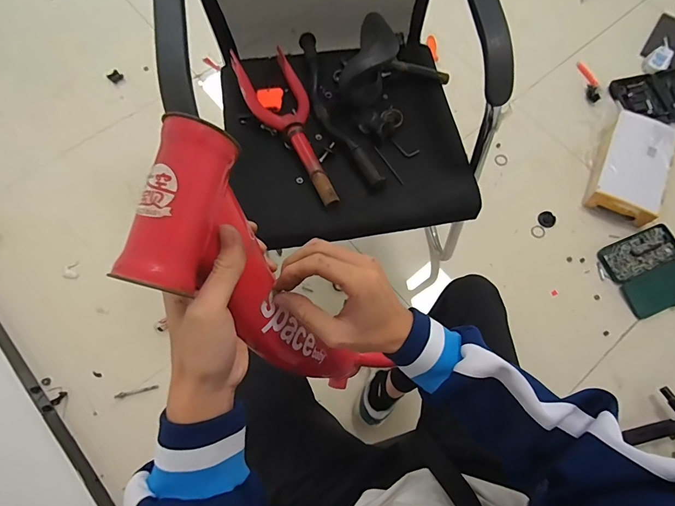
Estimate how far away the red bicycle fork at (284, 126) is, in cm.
74.3
